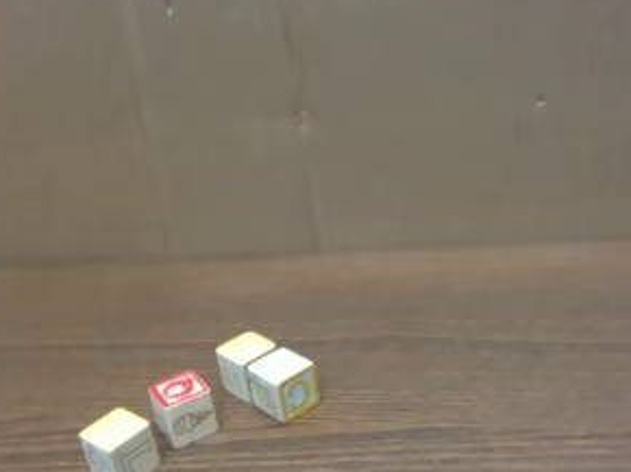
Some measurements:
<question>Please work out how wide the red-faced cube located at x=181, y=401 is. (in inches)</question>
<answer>1.3 inches</answer>
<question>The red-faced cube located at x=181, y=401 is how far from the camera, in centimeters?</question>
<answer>41.4 centimeters</answer>
